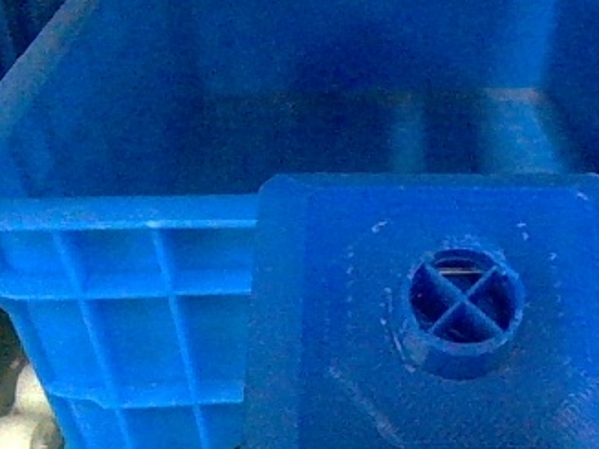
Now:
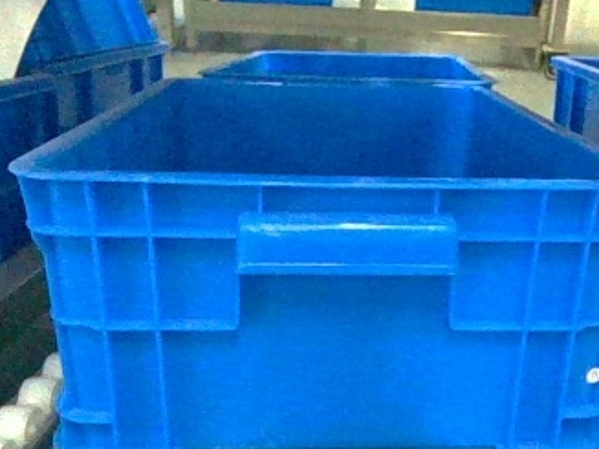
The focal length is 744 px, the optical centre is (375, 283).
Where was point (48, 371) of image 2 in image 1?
hidden
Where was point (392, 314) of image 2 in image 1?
hidden
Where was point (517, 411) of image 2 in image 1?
out of view
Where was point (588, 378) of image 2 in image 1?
out of view
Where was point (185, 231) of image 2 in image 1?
[228, 288]
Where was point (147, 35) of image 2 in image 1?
out of view
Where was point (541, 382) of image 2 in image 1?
out of view
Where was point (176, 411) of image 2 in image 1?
out of view
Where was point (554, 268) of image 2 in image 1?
out of view
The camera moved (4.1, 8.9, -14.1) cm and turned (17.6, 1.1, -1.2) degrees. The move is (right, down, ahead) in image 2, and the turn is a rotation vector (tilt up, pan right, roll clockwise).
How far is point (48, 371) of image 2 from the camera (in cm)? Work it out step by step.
Match in image 1: hidden, so can't triangulate
Estimated depth ≈ 50.8 cm
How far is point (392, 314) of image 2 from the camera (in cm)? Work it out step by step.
Match in image 1: hidden, so can't triangulate
Estimated depth ≈ 37.3 cm
